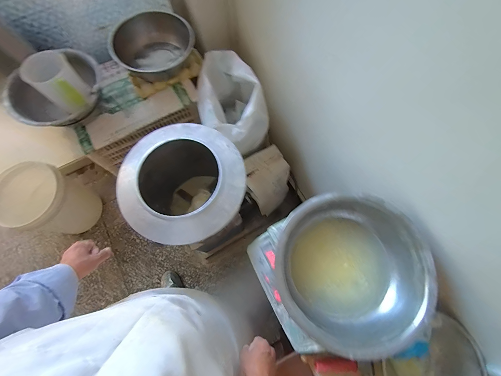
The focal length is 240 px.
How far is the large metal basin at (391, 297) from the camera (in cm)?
57.0
